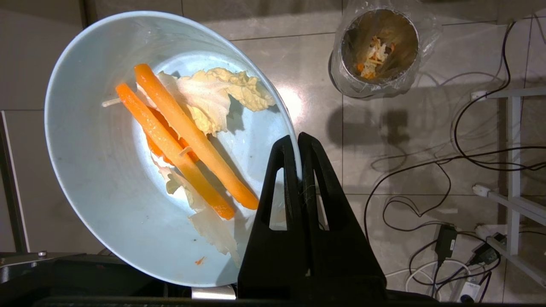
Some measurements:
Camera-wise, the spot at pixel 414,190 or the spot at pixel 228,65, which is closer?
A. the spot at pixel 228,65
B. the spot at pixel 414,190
A
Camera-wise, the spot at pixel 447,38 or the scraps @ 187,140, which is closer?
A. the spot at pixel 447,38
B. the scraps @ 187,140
B
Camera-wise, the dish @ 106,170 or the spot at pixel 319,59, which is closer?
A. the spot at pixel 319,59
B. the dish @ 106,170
B
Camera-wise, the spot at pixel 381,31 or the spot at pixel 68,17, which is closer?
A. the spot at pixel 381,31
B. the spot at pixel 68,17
A
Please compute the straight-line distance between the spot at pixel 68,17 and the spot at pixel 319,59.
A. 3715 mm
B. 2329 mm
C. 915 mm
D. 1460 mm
C
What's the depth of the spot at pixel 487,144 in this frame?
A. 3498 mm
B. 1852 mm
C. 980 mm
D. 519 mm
C
